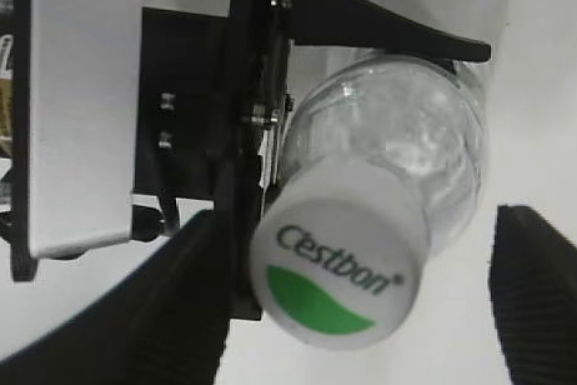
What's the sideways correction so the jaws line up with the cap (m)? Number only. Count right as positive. -0.004
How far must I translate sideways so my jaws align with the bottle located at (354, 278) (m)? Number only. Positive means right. -0.002
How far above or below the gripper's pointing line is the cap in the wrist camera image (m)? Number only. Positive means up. 0.009
